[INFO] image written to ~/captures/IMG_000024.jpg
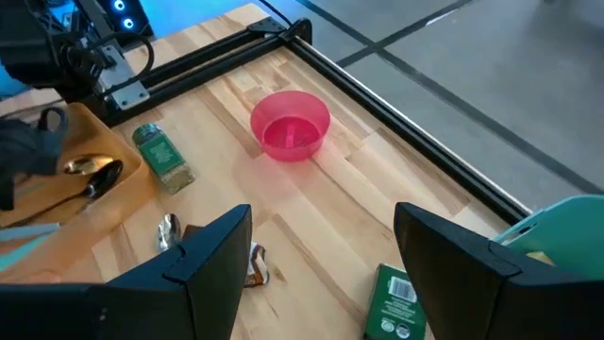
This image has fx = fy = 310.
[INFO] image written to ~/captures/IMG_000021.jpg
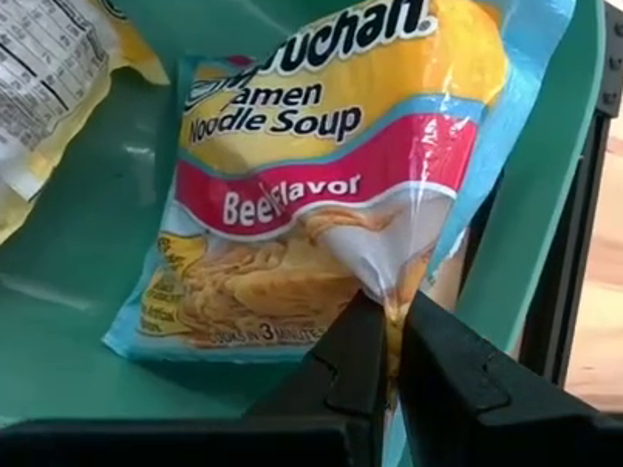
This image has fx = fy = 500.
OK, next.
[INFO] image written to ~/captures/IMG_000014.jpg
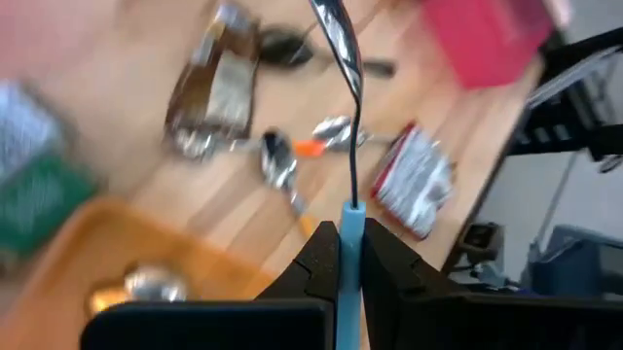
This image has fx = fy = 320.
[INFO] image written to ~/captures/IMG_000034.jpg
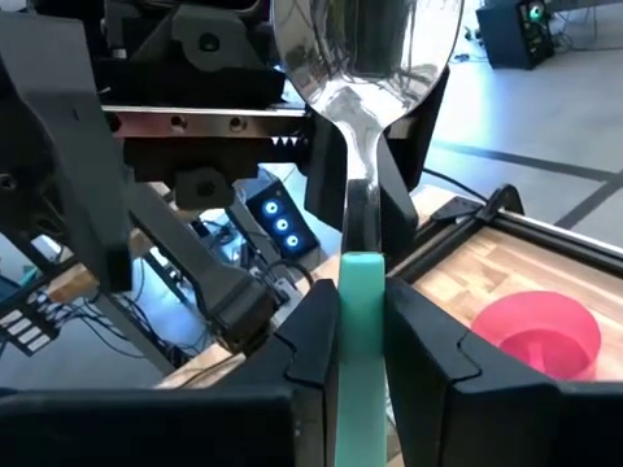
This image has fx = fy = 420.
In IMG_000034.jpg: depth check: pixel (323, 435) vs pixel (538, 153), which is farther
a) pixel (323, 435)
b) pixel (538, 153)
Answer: b
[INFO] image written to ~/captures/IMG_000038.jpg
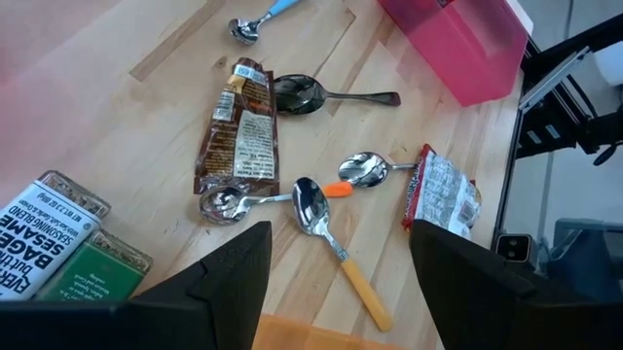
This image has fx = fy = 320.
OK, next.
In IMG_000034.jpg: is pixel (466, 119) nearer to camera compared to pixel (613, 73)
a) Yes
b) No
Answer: b
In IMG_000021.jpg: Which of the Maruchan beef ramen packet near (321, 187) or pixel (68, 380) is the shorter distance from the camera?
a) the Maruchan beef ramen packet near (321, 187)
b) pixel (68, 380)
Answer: a
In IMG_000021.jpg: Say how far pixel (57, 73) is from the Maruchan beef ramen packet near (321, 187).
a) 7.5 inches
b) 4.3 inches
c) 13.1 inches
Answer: b
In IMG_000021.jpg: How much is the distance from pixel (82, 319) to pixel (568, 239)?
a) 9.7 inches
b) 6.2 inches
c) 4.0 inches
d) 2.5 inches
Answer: a
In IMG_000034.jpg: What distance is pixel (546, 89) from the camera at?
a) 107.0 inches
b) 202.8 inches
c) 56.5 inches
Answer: a
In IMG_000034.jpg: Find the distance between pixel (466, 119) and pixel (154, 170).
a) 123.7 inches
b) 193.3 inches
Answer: a
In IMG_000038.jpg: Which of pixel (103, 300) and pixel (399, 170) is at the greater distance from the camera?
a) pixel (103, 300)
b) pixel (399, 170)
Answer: b
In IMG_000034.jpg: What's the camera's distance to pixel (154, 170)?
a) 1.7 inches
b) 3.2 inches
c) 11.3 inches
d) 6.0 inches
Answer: d
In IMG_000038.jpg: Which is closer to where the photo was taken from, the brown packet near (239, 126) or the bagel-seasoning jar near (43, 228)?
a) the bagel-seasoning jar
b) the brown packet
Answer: a
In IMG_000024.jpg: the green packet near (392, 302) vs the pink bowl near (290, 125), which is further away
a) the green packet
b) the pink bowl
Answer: b
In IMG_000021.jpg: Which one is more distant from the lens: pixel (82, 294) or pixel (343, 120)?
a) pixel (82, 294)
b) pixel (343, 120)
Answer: a
